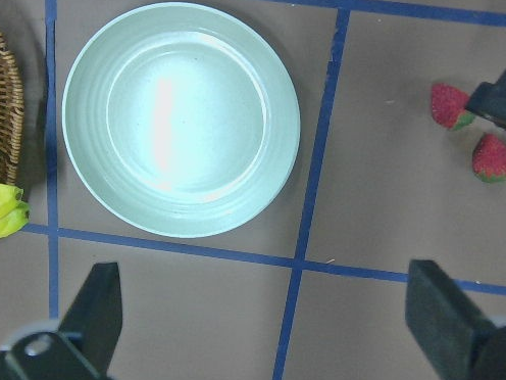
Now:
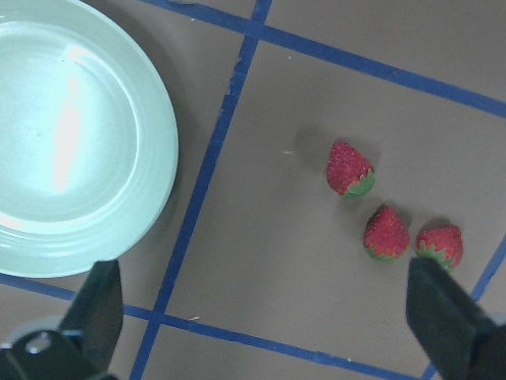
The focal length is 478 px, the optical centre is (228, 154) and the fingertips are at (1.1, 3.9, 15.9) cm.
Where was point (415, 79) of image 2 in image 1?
[494, 17]
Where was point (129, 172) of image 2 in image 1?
[259, 140]
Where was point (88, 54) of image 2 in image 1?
[215, 49]
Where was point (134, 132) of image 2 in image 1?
[259, 106]
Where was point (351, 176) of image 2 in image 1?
[458, 108]
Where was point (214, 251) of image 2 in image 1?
[340, 199]
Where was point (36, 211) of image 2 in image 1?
[189, 185]
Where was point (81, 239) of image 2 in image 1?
[228, 203]
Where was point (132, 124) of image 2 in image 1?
[256, 100]
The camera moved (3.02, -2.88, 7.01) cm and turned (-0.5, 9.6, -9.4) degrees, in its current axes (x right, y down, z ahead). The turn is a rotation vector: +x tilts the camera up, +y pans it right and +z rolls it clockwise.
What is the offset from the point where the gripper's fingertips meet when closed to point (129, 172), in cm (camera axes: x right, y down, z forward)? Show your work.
Match in image 1: (259, 140)
Lens distortion: small
Without the rotation = (259, 140) rotated by (0.5, -9.6, 9.4) degrees = (181, 134)
Disparity in x = 181 - 129 = 52 px
Pixels from centre = 181 - 228 = -47 px
Depth = (focal length * move right - pixels from centre * move ahead) / disparity = (478 * 3.02 - (-47) * 7.01) / 52 = (1443.56 - (-329.47)) / 52 = 1773.03 / 52 = 34.1 cm
Right of the camera = (x - centre x) * depth / focal length = (129 - 228) * 34.1 / 478 = -7.1 cm
Down from the camera = (y - centre y) * depth / focal length = (172 - 154) * 34.1 / 478 = 1.3 cm
From the fingertips = (right, down, depth) - fingertips = (-7.1, 1.3, 34.1) - (1.1, 3.9, 15.9) = (-8.2, -2.6, 18.2) cm
If I closed now, would that point be between the fingertips? no
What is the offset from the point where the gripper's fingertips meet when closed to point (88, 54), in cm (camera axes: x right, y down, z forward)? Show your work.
Match in image 1: (215, 49)
Lens distortion: small
Without the rotation = (215, 49) rotated by (0.5, -9.6, 9.4) degrees = (152, 36)
Disparity in x = 152 - 88 = 64 px
Pixels from centre = 152 - 228 = -76 px
Depth = (focal length * move right - pixels from centre * move ahead) / disparity = (478 * 3.02 - (-76) * 7.01) / 64 = (1443.56 - (-532.76)) / 64 = 1976.32 / 64 = 30.9 cm
Right of the camera = (x - centre x) * depth / focal length = (88 - 228) * 30.9 / 478 = -9.1 cm
Down from the camera = (y - centre y) * depth / focal length = (54 - 154) * 30.9 / 478 = -6.5 cm
From the fingertips = (right, down, depth) - fingertips = (-9.1, -6.5, 30.9) - (1.1, 3.9, 15.9) = (-10.2, -10.4, 15.0) cm
If I closed now, would that point be between the fingertips? no
